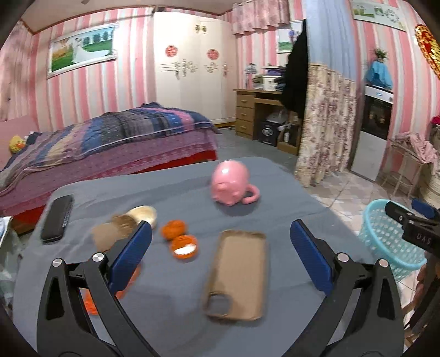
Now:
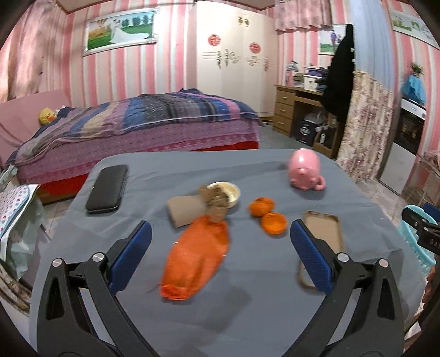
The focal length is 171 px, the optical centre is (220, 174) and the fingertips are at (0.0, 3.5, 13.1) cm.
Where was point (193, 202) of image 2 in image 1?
[112, 228]
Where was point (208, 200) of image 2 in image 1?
[119, 227]
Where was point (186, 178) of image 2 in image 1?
[117, 204]
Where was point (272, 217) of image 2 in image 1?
[183, 241]
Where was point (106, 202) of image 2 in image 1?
[53, 231]
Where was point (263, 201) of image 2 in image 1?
[172, 224]
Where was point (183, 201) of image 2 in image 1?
[104, 228]
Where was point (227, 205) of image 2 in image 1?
[131, 232]
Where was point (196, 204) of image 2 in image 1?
[114, 231]
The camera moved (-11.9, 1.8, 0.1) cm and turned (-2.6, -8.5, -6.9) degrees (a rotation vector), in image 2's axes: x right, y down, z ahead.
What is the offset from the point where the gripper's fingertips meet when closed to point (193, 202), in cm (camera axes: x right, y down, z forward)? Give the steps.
Match in image 1: (112, 228)
Lens distortion: too large to triangulate
Estimated depth: about 27.3 cm
Right of the camera = (x - centre x) * depth / focal length = (193 - 220) * 27.3 / 171 = -4.3 cm
Down from the camera = (y - centre y) * depth / focal length = (202 - 174) * 27.3 / 171 = 4.5 cm
From the fingertips = (right, down, depth) - fingertips = (-4.3, 4.5, 27.3) - (0.0, 3.5, 13.1) = (-4.3, 1.0, 14.2) cm
Between the fingers? no
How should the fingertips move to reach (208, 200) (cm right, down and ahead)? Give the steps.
Match in image 1: (119, 227)
Lens distortion: too large to triangulate
Estimated depth: about 25.8 cm
Right of the camera = (x - centre x) * depth / focal length = (208 - 220) * 25.8 / 171 = -1.8 cm
Down from the camera = (y - centre y) * depth / focal length = (200 - 174) * 25.8 / 171 = 3.9 cm
From the fingertips = (right, down, depth) - fingertips = (-1.8, 3.9, 25.8) - (0.0, 3.5, 13.1) = (-1.8, 0.4, 12.7) cm
Between the fingers? no
